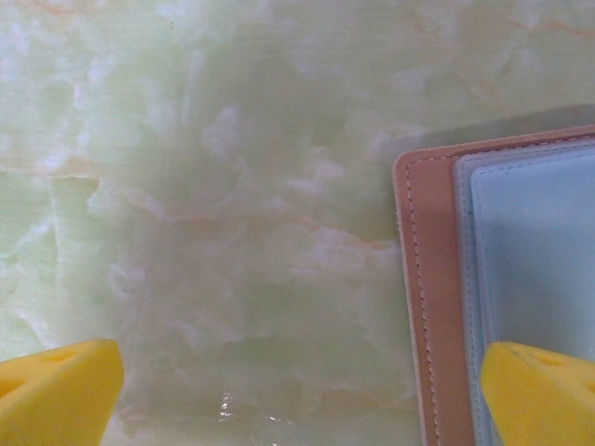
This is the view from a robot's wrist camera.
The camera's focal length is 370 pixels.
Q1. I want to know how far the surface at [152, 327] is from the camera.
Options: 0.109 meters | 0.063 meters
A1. 0.109 meters

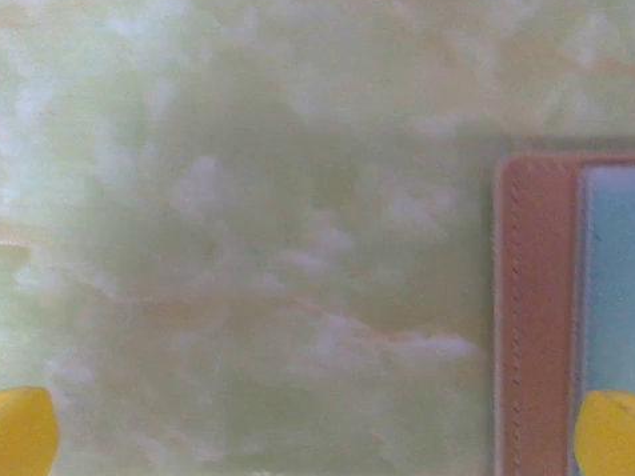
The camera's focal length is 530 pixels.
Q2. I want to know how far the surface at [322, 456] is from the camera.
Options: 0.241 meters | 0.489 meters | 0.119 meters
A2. 0.119 meters

